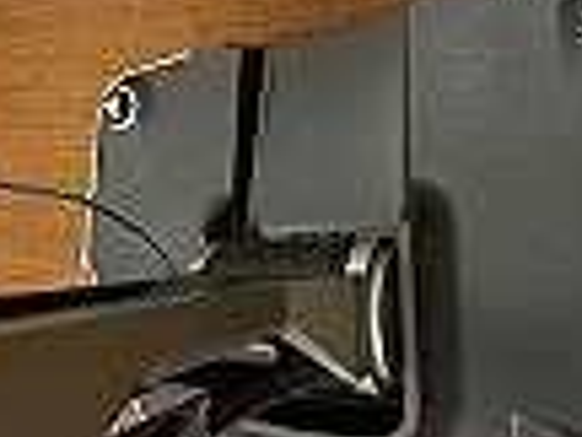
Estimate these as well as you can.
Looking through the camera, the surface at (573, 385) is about 35.8 cm away.
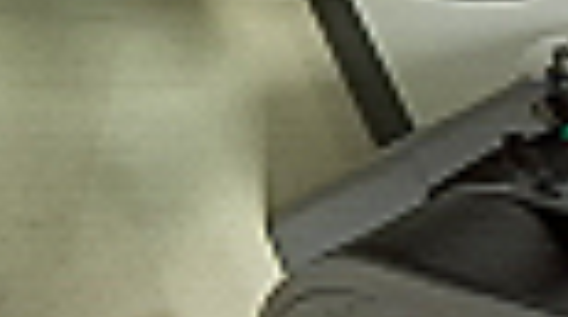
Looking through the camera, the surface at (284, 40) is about 163.4 cm away.
